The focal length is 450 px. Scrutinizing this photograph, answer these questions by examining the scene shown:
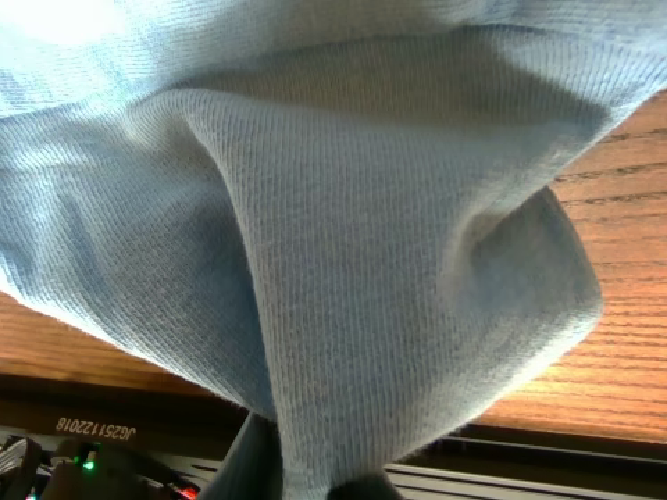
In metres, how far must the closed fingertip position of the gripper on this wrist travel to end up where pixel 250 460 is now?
0.033

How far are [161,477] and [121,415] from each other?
0.039 m

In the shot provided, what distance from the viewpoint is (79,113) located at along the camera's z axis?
3.95 inches

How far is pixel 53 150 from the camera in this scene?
0.347 ft

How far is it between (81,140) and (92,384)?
169mm

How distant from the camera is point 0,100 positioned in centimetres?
10.1

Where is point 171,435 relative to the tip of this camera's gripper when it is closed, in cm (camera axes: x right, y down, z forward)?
(-6.6, 5.0, 10.3)

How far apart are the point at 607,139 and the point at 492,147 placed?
0.024 meters

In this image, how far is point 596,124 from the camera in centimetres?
7.9

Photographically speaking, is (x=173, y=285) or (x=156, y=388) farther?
(x=156, y=388)

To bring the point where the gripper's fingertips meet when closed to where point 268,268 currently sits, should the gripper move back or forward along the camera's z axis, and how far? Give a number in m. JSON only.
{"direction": "back", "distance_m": 0.019}

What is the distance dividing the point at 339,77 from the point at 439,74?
0.057 ft

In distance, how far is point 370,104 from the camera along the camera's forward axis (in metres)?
0.083

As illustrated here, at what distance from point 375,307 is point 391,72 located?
41 mm

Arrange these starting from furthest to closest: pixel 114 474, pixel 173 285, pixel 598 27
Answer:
pixel 114 474 > pixel 173 285 > pixel 598 27

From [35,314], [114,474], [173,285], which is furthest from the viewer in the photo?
[114,474]

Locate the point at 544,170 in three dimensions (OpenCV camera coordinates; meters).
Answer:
(0.036, -0.014, 0.080)

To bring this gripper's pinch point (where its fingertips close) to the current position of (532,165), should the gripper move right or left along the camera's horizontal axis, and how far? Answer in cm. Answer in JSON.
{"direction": "right", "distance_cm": 4.1}

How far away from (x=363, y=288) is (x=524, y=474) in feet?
0.461

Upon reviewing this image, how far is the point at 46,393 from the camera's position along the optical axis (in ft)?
0.761

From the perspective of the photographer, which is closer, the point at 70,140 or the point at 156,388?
the point at 70,140

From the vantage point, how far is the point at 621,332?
0.126m

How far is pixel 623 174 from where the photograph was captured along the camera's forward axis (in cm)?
9.0

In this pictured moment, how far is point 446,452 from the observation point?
0.181 metres

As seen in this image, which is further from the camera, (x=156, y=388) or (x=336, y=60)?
(x=156, y=388)

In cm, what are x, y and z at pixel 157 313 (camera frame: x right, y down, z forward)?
(-3.6, 1.3, 9.0)

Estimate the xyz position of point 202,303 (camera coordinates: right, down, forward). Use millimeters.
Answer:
(-27, 11, 90)
